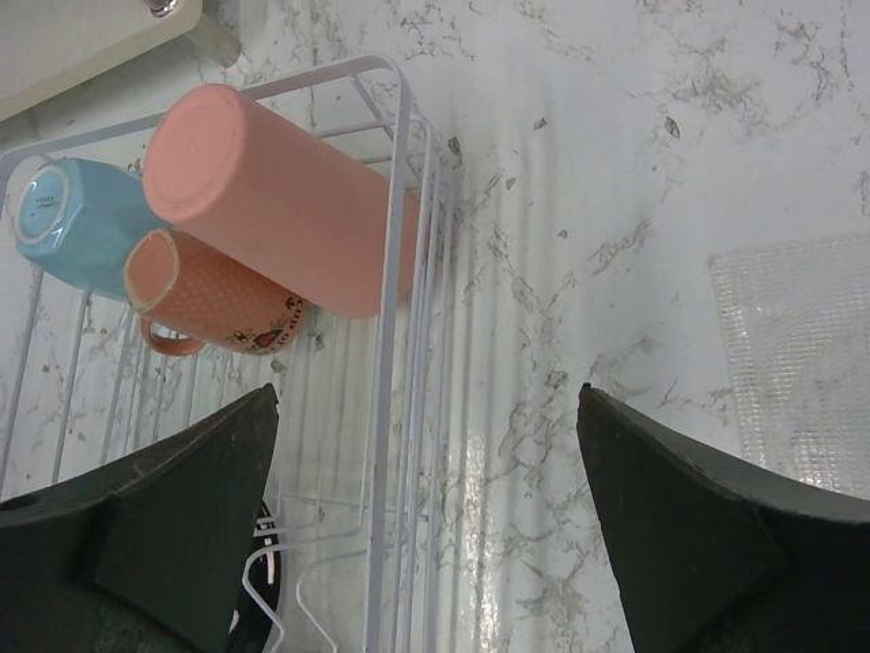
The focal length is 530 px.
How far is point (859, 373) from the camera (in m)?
0.235
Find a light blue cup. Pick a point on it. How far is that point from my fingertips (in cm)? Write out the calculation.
Where the fingertips would meet: at (425, 402), depth ≈ 14.9 cm
Light blue cup: at (83, 216), depth ≈ 28.2 cm
Ahead = object depth − fingertip depth = 28.2 − 14.9 = 13.3 cm
Right of the fingertips ≈ -18.5 cm
Down from the fingertips ≈ -8.0 cm
Total distance = √(ahead² + right² + down²) = √(13.3² + (-18.5)² + (-8.0)²) = 24.1 cm
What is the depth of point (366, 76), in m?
0.381
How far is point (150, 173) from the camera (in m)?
0.222
